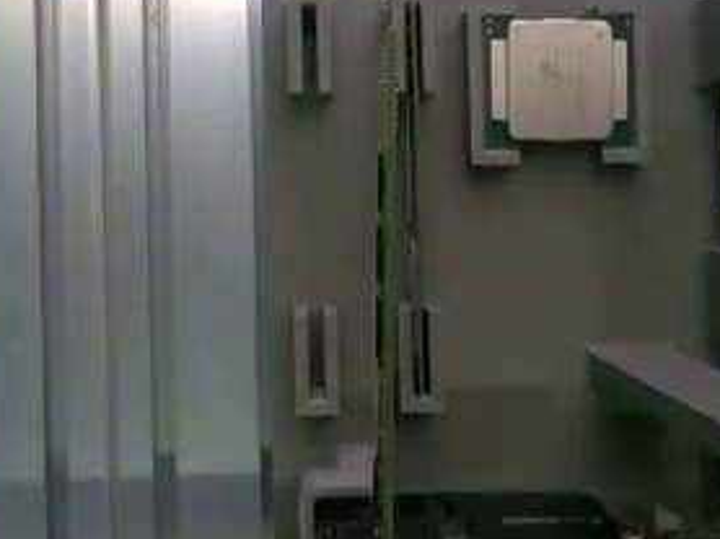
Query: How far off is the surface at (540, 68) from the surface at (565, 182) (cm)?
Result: 4.4
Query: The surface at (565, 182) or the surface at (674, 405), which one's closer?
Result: surface at (674, 405)
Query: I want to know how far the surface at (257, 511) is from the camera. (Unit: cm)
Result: 38.3
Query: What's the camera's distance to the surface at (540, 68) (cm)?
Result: 35.9
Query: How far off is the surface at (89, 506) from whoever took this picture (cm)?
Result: 37.9
